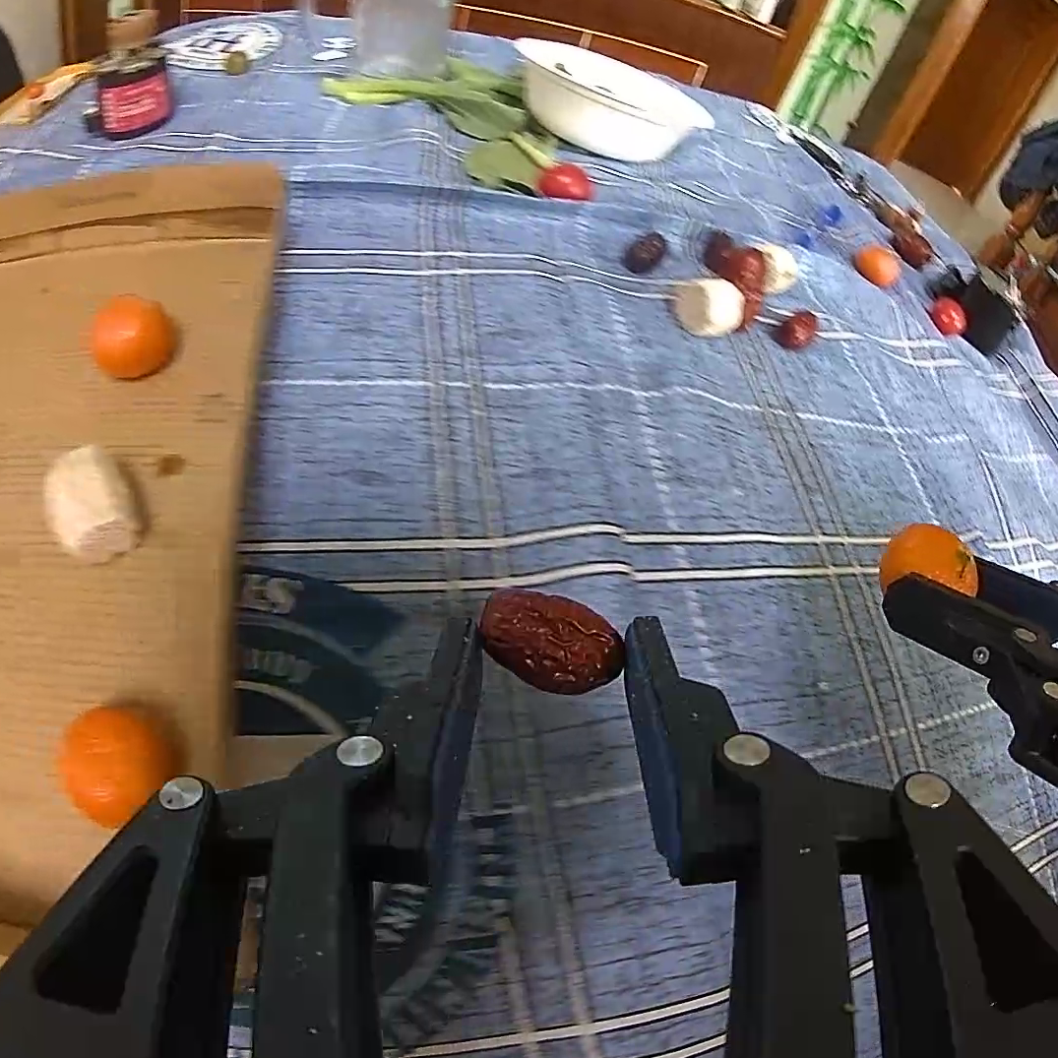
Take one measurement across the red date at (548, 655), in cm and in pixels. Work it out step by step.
Real size ≈ 1.9 cm
Opposite edges: (541, 689), (562, 596)
Apparent size = sqrt((562 - 541)^2 + (689 - 596)^2) = 95 px
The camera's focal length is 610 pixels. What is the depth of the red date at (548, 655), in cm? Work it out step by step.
Depth = focal length * real size / apparent size = 610 * 1.9 / 95 = 12.2 cm
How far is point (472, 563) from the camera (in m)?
0.19
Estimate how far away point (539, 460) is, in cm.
22.1
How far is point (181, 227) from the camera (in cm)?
23.4
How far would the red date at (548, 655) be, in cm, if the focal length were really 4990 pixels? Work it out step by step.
Depth = focal length * real size / apparent size = 4990 * 1.9 / 95 = 99.8 cm
